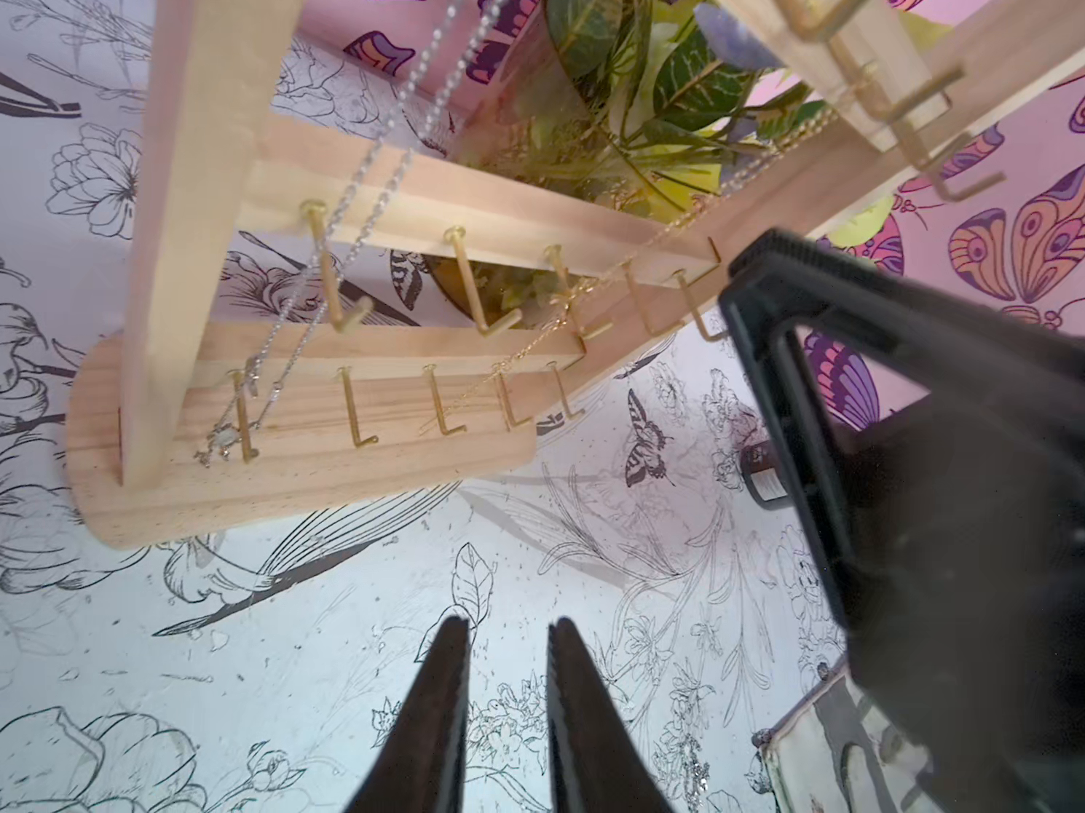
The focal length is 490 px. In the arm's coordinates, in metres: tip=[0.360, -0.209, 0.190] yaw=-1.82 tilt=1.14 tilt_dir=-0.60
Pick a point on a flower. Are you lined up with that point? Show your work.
Flower: pixel (96, 165)
Going straight down, the gripper lands at: (271, 672)
Gap right in the picture ≈ -0.139 m
Gap up in the picture ≈ 0.209 m
Picture right, in the arm's axes = (cos(yaw), sin(yaw)) = (cos(-1.82), sin(-1.82)) = (-0.247, -0.969)
Picture up, in the arm's axes = (-sin(yaw), cos(yaw)) = (0.969, -0.247)
Move = gap right × picture right + gap up × picture up = -0.139 × (-0.247, -0.969) + 0.209 × (0.969, -0.247) = (0.237, 0.083) m
New position = tip + move = (0.360, -0.209) + (0.237, 0.083) = (0.597, -0.126) m
Length of the move = √(0.237² + 0.083²) = 0.251 m
Lined up (within 0.02 m)? 0.251 ≥ 0.02, so no
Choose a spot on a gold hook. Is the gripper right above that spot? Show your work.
Gold hook: pixel (314, 207)
Going straight down, the gripper lands at: (271, 672)
Gap right in the picture ≈ -0.054 m, ignoring height (the point only appears right of the landing spot because of the viewpoint)
Gap up in the picture ≈ 0.082 m
Picture right, in the arm's axes = (cos(yaw), sin(yaw)) = (cos(-1.82), sin(-1.82)) = (-0.247, -0.969)
Picture up, in the arm's axes = (-sin(yaw), cos(yaw)) = (0.969, -0.247)
Move = gap right × picture right + gap up × picture up = -0.054 × (-0.247, -0.969) + 0.082 × (0.969, -0.247) = (0.093, 0.032) m
New position = tip + move = (0.360, -0.209) + (0.093, 0.032) = (0.453, -0.177) m
Length of the move = √(0.093² + 0.032²) = 0.098 m
Lined up (within 0.02 m)? 0.098 ≥ 0.02, so no
